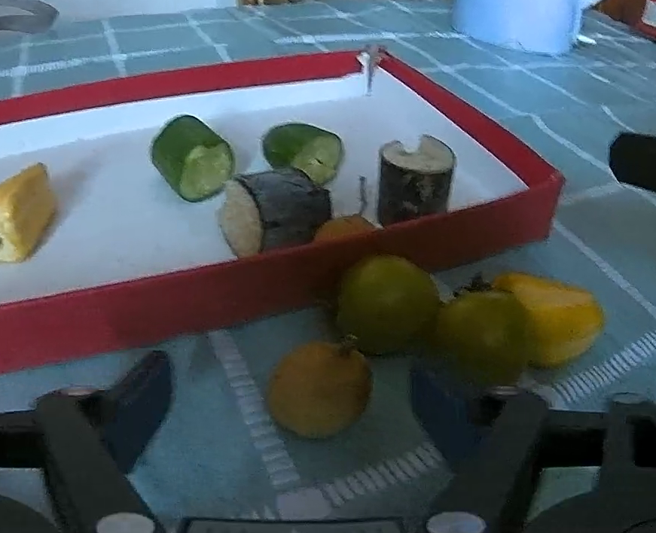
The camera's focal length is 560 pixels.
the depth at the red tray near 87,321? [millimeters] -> 169 millimeters.
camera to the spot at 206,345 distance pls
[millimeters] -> 193 millimeters.
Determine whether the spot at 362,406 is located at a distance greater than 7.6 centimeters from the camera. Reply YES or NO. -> YES.
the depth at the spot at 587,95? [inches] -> 17.7 inches.
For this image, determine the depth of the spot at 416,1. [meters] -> 0.696 meters.
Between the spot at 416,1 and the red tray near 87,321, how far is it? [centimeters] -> 67.8 centimeters.
